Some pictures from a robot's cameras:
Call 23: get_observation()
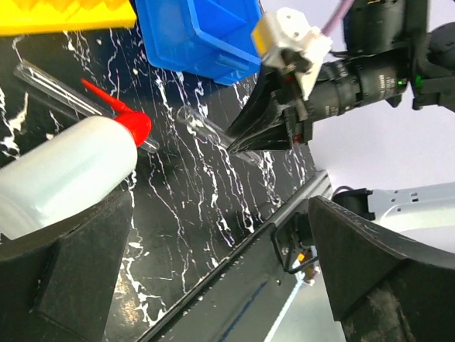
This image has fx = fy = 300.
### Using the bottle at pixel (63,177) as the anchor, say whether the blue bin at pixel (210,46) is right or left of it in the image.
Right

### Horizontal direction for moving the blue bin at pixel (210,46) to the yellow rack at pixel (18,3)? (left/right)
Left

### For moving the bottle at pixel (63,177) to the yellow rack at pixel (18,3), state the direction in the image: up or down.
Up

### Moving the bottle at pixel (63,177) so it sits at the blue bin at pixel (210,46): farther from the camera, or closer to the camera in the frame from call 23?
Farther

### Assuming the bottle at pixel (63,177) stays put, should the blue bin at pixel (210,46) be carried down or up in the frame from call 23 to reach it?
Down

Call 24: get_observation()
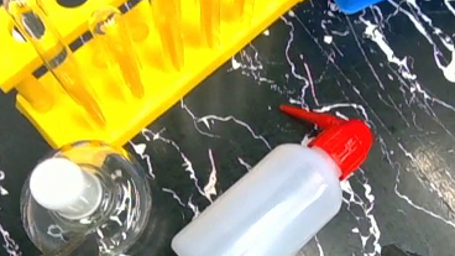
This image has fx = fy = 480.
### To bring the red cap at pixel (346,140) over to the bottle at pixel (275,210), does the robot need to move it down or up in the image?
Down

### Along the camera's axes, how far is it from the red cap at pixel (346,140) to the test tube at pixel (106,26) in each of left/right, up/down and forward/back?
0.139 m to the left / 0.055 m up / 0.057 m back

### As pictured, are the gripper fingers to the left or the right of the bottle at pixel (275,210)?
Left

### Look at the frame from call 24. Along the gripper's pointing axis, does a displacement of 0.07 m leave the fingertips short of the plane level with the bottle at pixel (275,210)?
Yes

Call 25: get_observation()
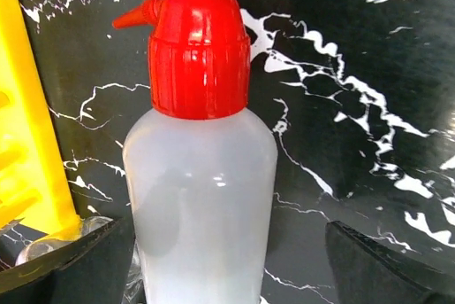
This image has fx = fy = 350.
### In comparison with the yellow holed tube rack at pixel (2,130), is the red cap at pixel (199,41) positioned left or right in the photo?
Right

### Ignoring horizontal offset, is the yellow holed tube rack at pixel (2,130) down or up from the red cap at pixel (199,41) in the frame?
Down

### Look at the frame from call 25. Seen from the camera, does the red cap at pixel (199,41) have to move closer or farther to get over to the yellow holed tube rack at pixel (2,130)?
Farther

